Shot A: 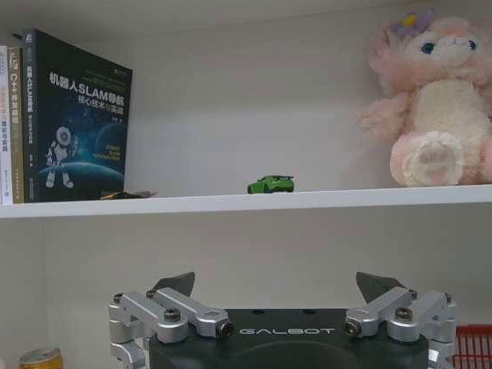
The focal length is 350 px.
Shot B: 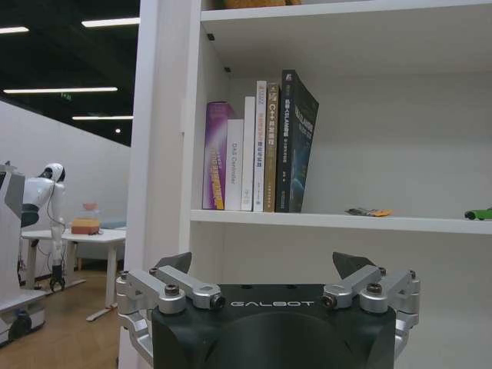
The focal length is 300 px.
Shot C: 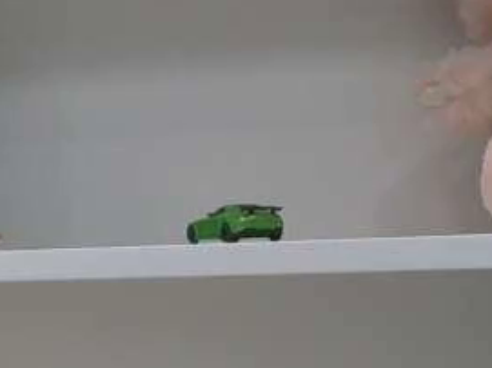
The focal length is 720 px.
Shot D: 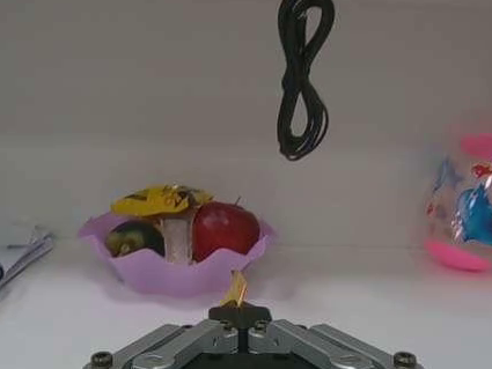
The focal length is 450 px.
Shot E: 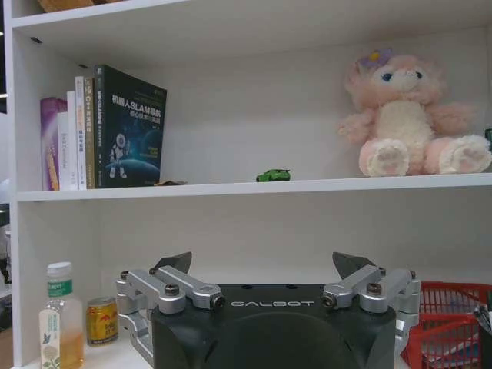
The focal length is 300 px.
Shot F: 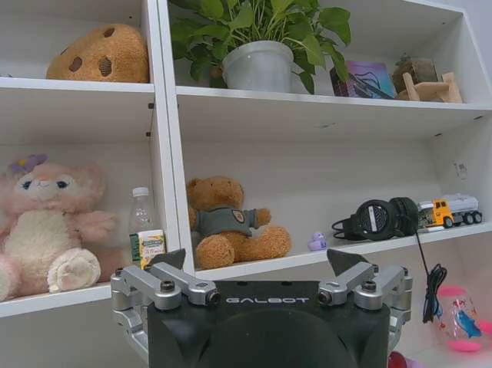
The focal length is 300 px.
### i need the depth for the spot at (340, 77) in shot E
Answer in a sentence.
Relative to the camera, the spot at (340, 77) in shot E sits at a depth of 70.2 centimeters.

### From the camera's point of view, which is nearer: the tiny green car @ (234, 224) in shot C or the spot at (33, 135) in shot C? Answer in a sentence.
Of the tiny green car @ (234, 224) in shot C and the spot at (33, 135) in shot C, nearest the camera position is the tiny green car @ (234, 224) in shot C.

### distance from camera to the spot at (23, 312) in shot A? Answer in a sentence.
The distance from the camera to the spot at (23, 312) in shot A is 66.2 centimeters.

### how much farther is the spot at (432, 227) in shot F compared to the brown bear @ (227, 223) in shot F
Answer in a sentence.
Along the viewing axis, the spot at (432, 227) in shot F lies beyond the brown bear @ (227, 223) in shot F by 12.3 centimeters.

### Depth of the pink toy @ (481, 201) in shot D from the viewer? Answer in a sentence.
The distance from the camera to the pink toy @ (481, 201) in shot D is 55.6 centimeters.

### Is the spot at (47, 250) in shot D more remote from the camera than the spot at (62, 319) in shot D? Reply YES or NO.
YES

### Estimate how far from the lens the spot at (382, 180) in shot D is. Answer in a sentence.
The camera sees the spot at (382, 180) in shot D at a depth of 64.9 centimeters.

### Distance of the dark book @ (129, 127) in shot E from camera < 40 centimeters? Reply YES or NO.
NO

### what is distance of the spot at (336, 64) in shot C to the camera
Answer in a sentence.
The spot at (336, 64) in shot C sits 63.2 centimeters from the camera.

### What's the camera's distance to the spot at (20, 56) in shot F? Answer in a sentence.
From the look of it, the spot at (20, 56) in shot F is 71.9 centimeters from the camera.

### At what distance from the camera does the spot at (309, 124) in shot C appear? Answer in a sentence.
The range from the camera to the spot at (309, 124) in shot C is 63.2 centimeters.

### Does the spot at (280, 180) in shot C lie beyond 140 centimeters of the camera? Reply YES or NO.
NO

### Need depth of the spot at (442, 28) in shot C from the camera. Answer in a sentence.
From the lens, the spot at (442, 28) in shot C is about 62.4 centimeters away.

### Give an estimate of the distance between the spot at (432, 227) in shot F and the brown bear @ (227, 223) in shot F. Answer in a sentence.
The distance from the spot at (432, 227) in shot F to the brown bear @ (227, 223) in shot F is 54.0 centimeters.

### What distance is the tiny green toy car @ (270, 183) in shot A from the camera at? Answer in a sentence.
Measured from the camera, the tiny green toy car @ (270, 183) in shot A is 43.6 centimeters away.

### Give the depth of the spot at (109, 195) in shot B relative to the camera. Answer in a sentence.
The spot at (109, 195) in shot B sits 504.5 centimeters from the camera.

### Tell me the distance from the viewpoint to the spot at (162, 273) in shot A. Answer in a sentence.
The camera sees the spot at (162, 273) in shot A at a depth of 67.5 centimeters.

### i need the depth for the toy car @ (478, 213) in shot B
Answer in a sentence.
The range from the camera to the toy car @ (478, 213) in shot B is 50.4 centimeters.

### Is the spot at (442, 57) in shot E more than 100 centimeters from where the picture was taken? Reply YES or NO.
NO

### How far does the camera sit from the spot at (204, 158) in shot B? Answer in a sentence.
From the look of it, the spot at (204, 158) in shot B is 56.7 centimeters from the camera.

